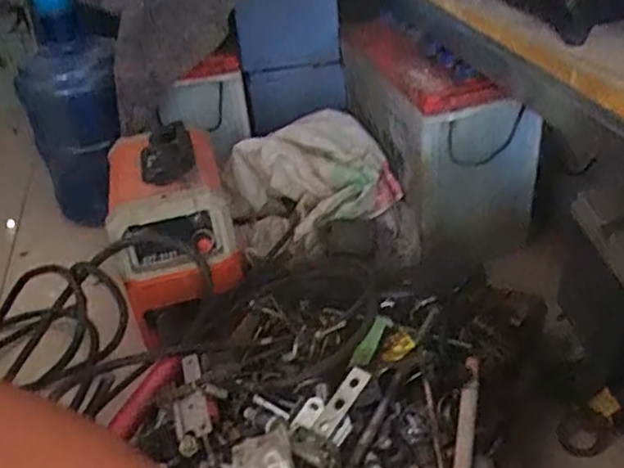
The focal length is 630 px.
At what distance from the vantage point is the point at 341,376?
2.026 feet

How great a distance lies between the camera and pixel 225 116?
2.994ft

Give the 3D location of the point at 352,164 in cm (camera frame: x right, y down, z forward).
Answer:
(5.5, -9.4, 85.7)

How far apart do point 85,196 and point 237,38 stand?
45.8cm

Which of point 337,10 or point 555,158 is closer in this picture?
point 555,158

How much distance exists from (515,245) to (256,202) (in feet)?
1.222

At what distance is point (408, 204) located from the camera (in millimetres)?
852

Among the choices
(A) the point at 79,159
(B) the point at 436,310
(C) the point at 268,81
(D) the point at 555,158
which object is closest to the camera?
(B) the point at 436,310

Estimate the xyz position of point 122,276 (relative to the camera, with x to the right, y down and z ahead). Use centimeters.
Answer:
(-22.7, 5.0, 75.3)

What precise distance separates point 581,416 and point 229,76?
1.943ft

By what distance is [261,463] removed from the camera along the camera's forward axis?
55.3 cm

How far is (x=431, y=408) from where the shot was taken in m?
0.598

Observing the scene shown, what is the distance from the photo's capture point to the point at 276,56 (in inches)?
34.18

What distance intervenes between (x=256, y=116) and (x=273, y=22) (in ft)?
0.471

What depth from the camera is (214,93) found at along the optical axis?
854 millimetres

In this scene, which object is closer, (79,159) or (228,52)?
(228,52)

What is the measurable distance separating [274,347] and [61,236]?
58.3 centimetres

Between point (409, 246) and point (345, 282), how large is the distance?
5.14 inches

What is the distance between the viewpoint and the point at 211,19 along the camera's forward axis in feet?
2.596

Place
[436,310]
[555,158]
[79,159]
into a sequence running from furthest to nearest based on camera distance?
1. [79,159]
2. [555,158]
3. [436,310]

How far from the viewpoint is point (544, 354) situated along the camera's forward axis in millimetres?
709

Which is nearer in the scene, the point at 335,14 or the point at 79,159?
the point at 335,14

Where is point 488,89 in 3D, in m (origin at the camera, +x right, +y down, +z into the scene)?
(0.198, -0.162, 0.704)
